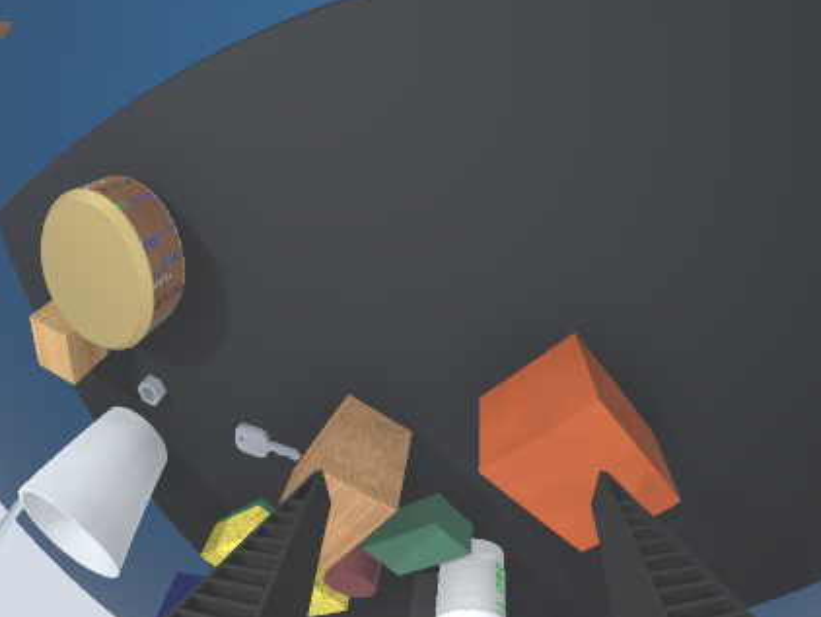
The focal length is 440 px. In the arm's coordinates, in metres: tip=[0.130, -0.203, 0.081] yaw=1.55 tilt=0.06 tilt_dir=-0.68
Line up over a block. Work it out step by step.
Block: pixel (569, 442)
Where the gripper would land: (467, 367)
Gap right in the image ≈ 0.042 m
Gap up in the image ≈ -0.001 m
Image right, in the arm's axes = (cos(yaw), sin(yaw)) = (cos(1.55), sin(1.55)) = (0.021, 1.000)
Image up, in the arm's axes = (-sin(yaw), cos(yaw)) = (-1.000, 0.021)
Move = gap right * image right + gap up * image up = 0.042 * (0.021, 1.000) + (-0.001) * (-1.000, 0.021) = (0.002, 0.042) m
New position = tip + move = (0.130, -0.203) + (0.002, 0.042) = (0.132, -0.161) m
Length of the move = sqrt(0.002^2 + 0.042^2) = 0.042 m
Lined up to begin with (within 0.02 m)? 0.042 >= 0.02, so no
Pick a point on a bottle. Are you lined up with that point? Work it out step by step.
Bottle: pixel (471, 614)
Where the gripper would land: (467, 367)
Gap right in the image ≈ 0.006 m
Gap up in the image ≈ -0.141 m
Image right, in the arm's axes = (cos(yaw), sin(yaw)) = (cos(1.55), sin(1.55)) = (0.021, 1.000)
Image up, in the arm's axes = (-sin(yaw), cos(yaw)) = (-1.000, 0.021)
Move = gap right * image right + gap up * image up = 0.006 * (0.021, 1.000) + (-0.141) * (-1.000, 0.021) = (0.141, 0.003) m
New position = tip + move = (0.130, -0.203) + (0.141, 0.003) = (0.271, -0.200) m
Length of the move = sqrt(0.141^2 + 0.003^2) = 0.141 m
Lined up (within 0.02 m)? 0.141 >= 0.02, so no
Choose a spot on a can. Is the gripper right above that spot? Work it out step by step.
Can: pixel (111, 261)
Where the gripper would land: (467, 367)
Gap right in the image ≈ -0.158 m
Gap up in the image ≈ 0.073 m
Image right, in the arm's axes = (cos(yaw), sin(yaw)) = (cos(1.55), sin(1.55)) = (0.021, 1.000)
Image up, in the arm's axes = (-sin(yaw), cos(yaw)) = (-1.000, 0.021)
Move = gap right * image right + gap up * image up = -0.158 * (0.021, 1.000) + 0.073 * (-1.000, 0.021) = (-0.076, -0.156) m
New position = tip + move = (0.130, -0.203) + (-0.076, -0.156) = (0.054, -0.359) m
Length of the move = sqrt((-0.076)^2 + (-0.156)^2) = 0.174 m
Lined up (within 0.02 m)? 0.174 >= 0.02, so no
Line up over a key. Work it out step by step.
Key: pixel (261, 442)
Where the gripper would land: (467, 367)
Gap right in the image ≈ -0.123 m
Gap up in the image ≈ -0.056 m
Image right, in the arm's axes = (cos(yaw), sin(yaw)) = (cos(1.55), sin(1.55)) = (0.021, 1.000)
Image up, in the arm's axes = (-sin(yaw), cos(yaw)) = (-1.000, 0.021)
Move = gap right * image right + gap up * image up = -0.123 * (0.021, 1.000) + (-0.056) * (-1.000, 0.021) = (0.053, -0.124) m
New position = tip + move = (0.130, -0.203) + (0.053, -0.124) = (0.183, -0.327) m
Length of the move = sqrt(0.053^2 + (-0.124)^2) = 0.135 m
Lined up to begin with (within 0.02 m)? 0.135 >= 0.02, so no
